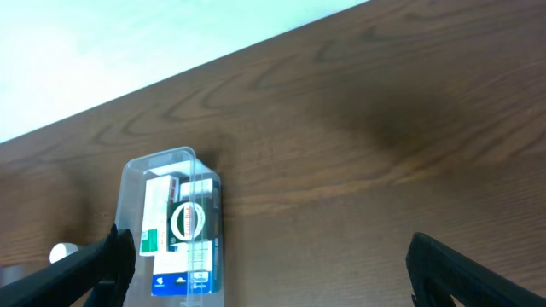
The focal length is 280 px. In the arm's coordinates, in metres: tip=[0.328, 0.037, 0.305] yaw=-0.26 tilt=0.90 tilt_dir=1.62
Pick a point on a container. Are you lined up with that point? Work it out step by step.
Container: at (175, 162)
Where the gripper would land, going straight down: (356, 268)
Error right in the image: about -0.246 m
Error up in the image: about 0.152 m
Image right, in the arm's axes = (cos(yaw), sin(yaw)) = (cos(-0.26), sin(-0.26)) = (0.966, -0.257)
Image up, in the arm's axes = (-sin(yaw), cos(yaw)) = (0.257, 0.966)
Move = error right * image right + error up * image up = -0.246 * (0.966, -0.257) + 0.152 * (0.257, 0.966) = (-0.199, 0.210) m
New position = tip + move = (0.328, 0.037) + (-0.199, 0.210) = (0.129, 0.247) m
Distance to move = sqrt((-0.199)^2 + 0.210^2) = 0.289 m
Lined up (within 0.02 m)? 0.289 >= 0.02, so no
